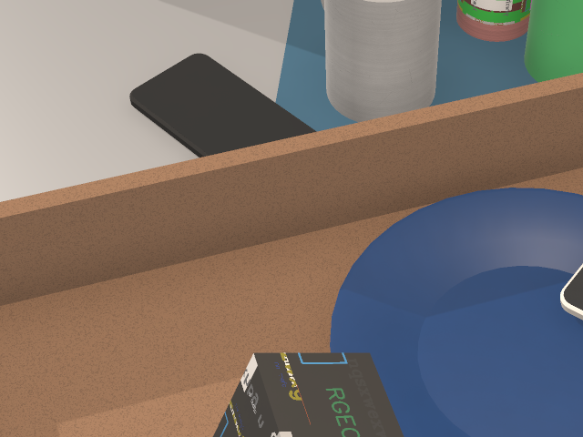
How far back from the lens is the phone located at (x=212, y=108)?
[A] 32 inches
[B] 20 inches
[C] 50 inches
[D] 12 inches
[A] 32 inches
How far back from the lens is point (x=97, y=403)?
[A] 15 inches
[B] 26 inches
[B] 26 inches
How far back from the lens is point (x=210, y=42)?
[A] 34 inches
[B] 18 inches
[A] 34 inches
How far back from the lens is point (x=379, y=161)?
[A] 15 inches
[B] 28 inches
[B] 28 inches
How far back from the lens is point (x=131, y=166)?
[A] 31 inches
[B] 67 inches
[C] 14 inches
[D] 144 inches
[A] 31 inches
How far back from the lens is point (x=527, y=128)?
[A] 28 inches
[B] 90 inches
[C] 16 inches
[D] 50 inches
[A] 28 inches
Estimate, in the real 3D scene, the distance from point (x=131, y=166) to point (x=136, y=209).
[A] 4 inches
[B] 7 inches
[C] 2 inches
[D] 3 inches
[A] 4 inches
